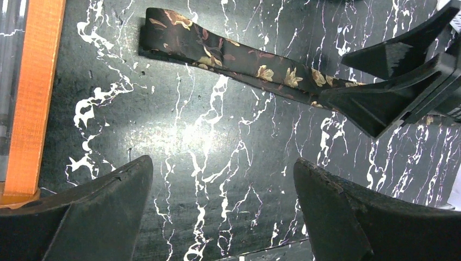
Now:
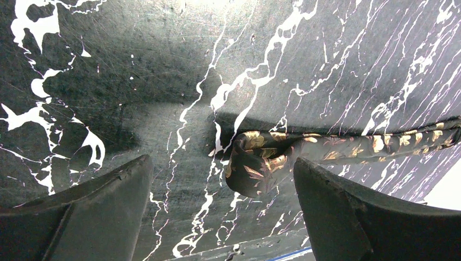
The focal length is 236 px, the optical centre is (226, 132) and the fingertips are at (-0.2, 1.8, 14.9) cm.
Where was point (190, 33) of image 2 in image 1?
[160, 103]
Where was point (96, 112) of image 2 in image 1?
[115, 155]
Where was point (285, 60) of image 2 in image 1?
[226, 104]
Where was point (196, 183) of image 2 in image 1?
[188, 198]
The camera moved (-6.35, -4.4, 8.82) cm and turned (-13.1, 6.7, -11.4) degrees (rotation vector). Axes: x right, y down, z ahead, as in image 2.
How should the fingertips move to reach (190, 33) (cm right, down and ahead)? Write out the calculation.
Same point in image 1: (160, 103)
Lens distortion: small
With the camera's turn undone = (160, 103) rotated by (13.1, -6.7, 11.4) degrees = (137, 26)
Shift in x = 137 - 190 = -53 px
Pixels from centre = 137 - 226 = -89 px
Depth = (focal length * move right - pixels from centre * move ahead) / shift = (236 * (-6.35) - (-89) * 8.82) / (-53) = (-1498.6 - (-784.98)) / (-53) = -713.62 / (-53) = 13.5 cm
Right of the camera = (x - centre x) * depth / focal length = (190 - 226) * 13.5 / 236 = -2.1 cm
Down from the camera = (y - centre y) * depth / focal length = (33 - 132) * 13.5 / 236 = -5.7 cm
From the fingertips = (right, down, depth) - fingertips = (-2.1, -5.7, 13.5) - (-0.2, 1.8, 14.9) = (-1.9, -7.5, -1.4) cm
Between the fingers? no
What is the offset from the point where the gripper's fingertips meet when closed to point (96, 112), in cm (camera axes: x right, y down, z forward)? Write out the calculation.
Same point in image 1: (115, 155)
Lens distortion: small
With the camera's turn undone = (115, 155) rotated by (13.1, -6.7, 11.4) degrees = (80, 74)
Shift in y = 74 - 112 = -38 px
Pixels from centre = 74 - 132 = -58 px
Depth = (focal length * move down - pixels from centre * move ahead) / shift = (236 * (-4.4) - (-58) * 8.82) / (-38) = (-1038.4 - (-511.56)) / (-38) = -526.84 / (-38) = 13.9 cm
Right of the camera = (x - centre x) * depth / focal length = (96 - 226) * 13.9 / 236 = -7.7 cm
Down from the camera = (y - centre y) * depth / focal length = (112 - 132) * 13.9 / 236 = -1.2 cm
From the fingertips = (right, down, depth) - fingertips = (-7.7, -1.2, 13.9) - (-0.2, 1.8, 14.9) = (-7.5, -3.0, -1.0) cm
Between the fingers? no
